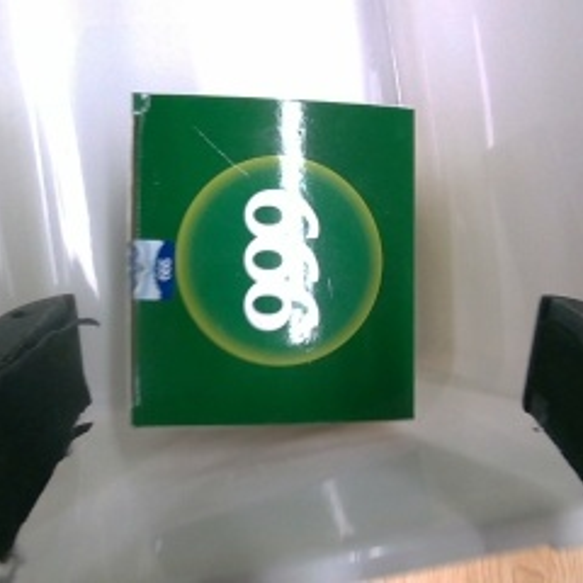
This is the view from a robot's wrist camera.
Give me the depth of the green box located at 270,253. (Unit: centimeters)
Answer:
About 14 centimeters
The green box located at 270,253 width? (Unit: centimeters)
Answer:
About 7 centimeters
